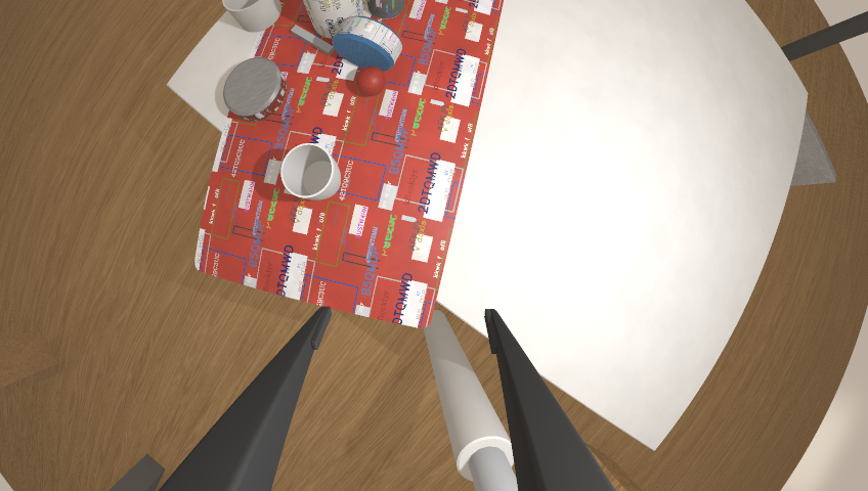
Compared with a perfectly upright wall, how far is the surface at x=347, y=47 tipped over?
0°
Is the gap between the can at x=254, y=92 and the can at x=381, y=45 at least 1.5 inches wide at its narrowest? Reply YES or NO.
YES
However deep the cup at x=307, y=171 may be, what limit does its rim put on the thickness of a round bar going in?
2.2 inches
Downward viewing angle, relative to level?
84°
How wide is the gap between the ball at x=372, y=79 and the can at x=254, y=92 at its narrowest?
3.8 inches
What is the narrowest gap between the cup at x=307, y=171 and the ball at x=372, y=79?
3.6 inches
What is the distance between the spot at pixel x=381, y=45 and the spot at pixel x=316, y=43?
4.9 inches
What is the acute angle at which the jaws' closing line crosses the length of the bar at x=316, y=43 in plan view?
35°
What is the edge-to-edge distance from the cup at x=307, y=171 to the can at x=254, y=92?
3.5 inches
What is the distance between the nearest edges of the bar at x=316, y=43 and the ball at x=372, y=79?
2.4 inches
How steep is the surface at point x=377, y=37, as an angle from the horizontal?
26°
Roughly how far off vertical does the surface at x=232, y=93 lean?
90°
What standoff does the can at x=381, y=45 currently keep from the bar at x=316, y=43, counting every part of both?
0.8 inches
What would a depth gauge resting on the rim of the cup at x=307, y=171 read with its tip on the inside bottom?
2.8 inches
